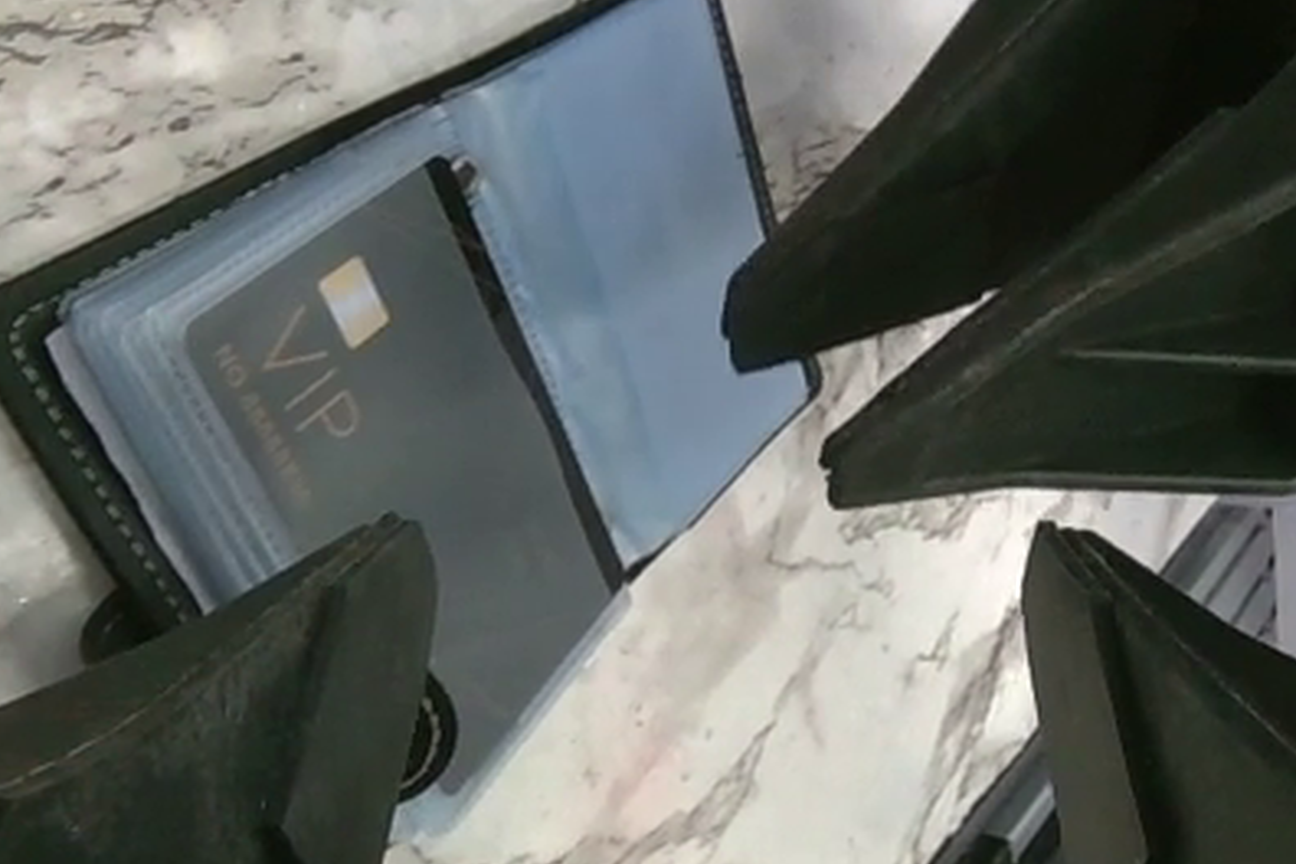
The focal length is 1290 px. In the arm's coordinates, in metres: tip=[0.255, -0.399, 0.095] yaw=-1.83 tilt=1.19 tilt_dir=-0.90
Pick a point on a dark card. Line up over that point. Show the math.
Dark card: at (361, 378)
Going straight down, the gripper lands at: (292, 510)
Gap right in the picture ~ -0.001 m
Gap up in the picture ~ 0.020 m
Picture right, in the arm's axes = (cos(yaw), sin(yaw)) = (cos(-1.83), sin(-1.83)) = (-0.256, -0.967)
Picture up, in the arm's axes = (-sin(yaw), cos(yaw)) = (0.967, -0.256)
Move = gap right * picture right + gap up * picture up = -0.001 * (-0.256, -0.967) + 0.020 * (0.967, -0.256) = (0.020, -0.004) m
New position = tip + move = (0.255, -0.399) + (0.020, -0.004) = (0.275, -0.403) m
Distance to move = sqrt(0.020**2 + (-0.004)**2) = 0.02040 m
Lined up to begin with (within 0.02 m)? 0.02040 >= 0.02, so no
